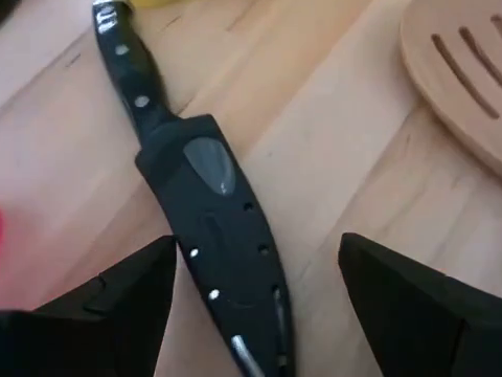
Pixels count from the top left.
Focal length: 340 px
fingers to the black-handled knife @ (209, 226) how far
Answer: 1.9 cm
